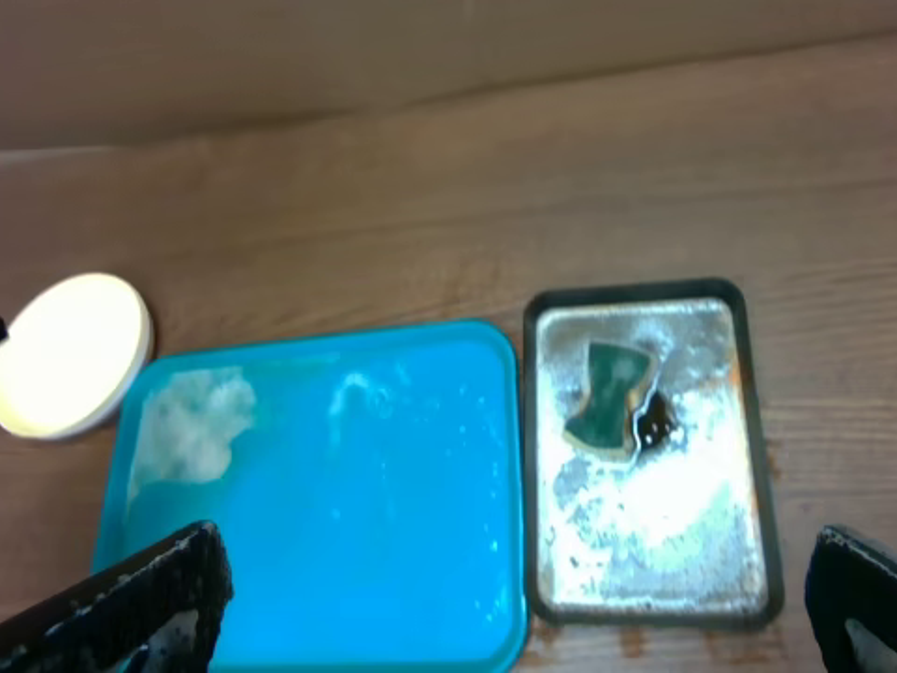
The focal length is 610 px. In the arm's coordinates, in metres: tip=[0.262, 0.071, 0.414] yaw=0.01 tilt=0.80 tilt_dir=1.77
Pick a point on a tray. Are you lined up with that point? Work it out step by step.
Tray: at (651, 505)
Where the gripper would land if lowered vertically: (615, 560)
Error right in the picture ≈ 0.030 m
Error up in the picture ≈ 0.042 m
Picture right, in the arm's axes = (cos(yaw), sin(yaw)) = (cos(0.01), sin(0.01)) = (1.000, 0.010)
Picture up, in the arm's axes = (-sin(yaw), cos(yaw)) = (-0.010, 1.000)
Move = error right × picture right + error up × picture up = 0.030 × (1.000, 0.010) + 0.042 × (-0.010, 1.000) = (0.030, 0.042) m
Target = tip + move = (0.262, 0.071) + (0.030, 0.042) = (0.292, 0.113) m
Distance to move = √(0.030² + 0.042²) = 0.052 m
Lined up (within 0.02 m)? 0.052 ≥ 0.02, so no
